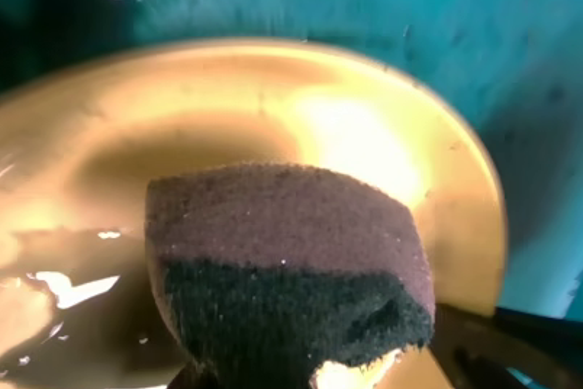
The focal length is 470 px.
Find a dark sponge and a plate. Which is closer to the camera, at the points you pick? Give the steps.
Dark sponge: at (289, 270), depth ≈ 7.2 cm
Plate: at (12, 344), depth ≈ 11.7 cm
Depths: 7.2 < 11.7
Answer: dark sponge
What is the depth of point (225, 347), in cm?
7.0
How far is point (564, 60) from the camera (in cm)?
14.3
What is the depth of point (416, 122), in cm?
11.9
